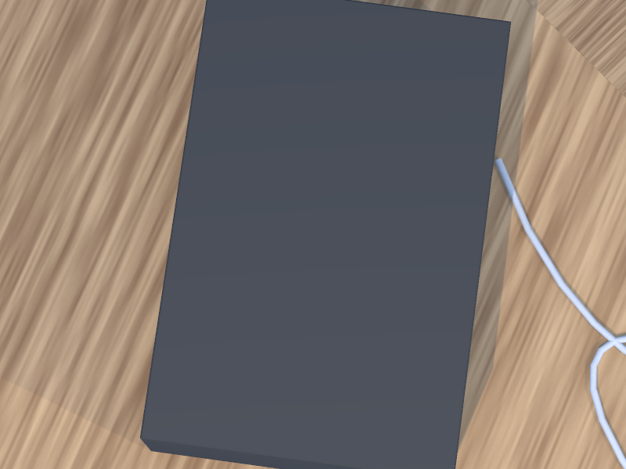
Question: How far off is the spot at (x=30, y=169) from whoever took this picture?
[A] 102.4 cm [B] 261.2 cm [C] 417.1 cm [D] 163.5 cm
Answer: [A]

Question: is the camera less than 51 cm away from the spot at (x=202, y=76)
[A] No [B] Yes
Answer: [A]

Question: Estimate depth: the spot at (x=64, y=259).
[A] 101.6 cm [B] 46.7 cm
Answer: [A]

